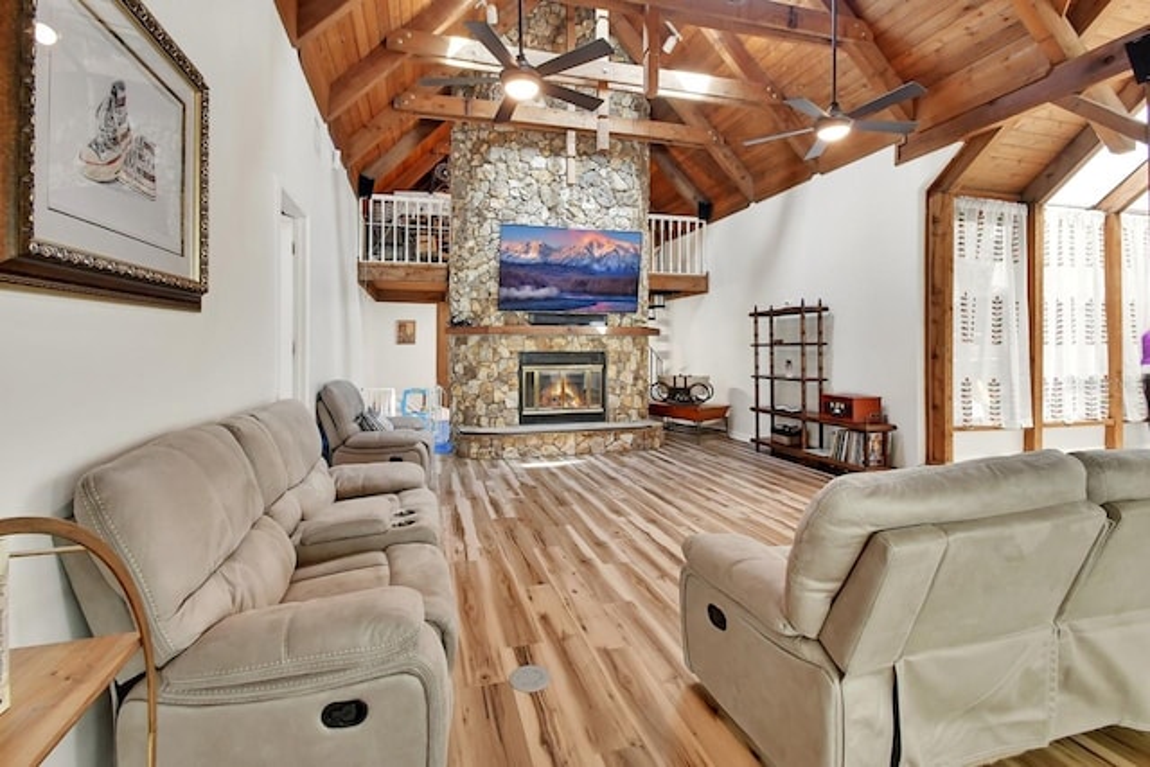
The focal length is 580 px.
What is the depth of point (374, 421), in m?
4.986
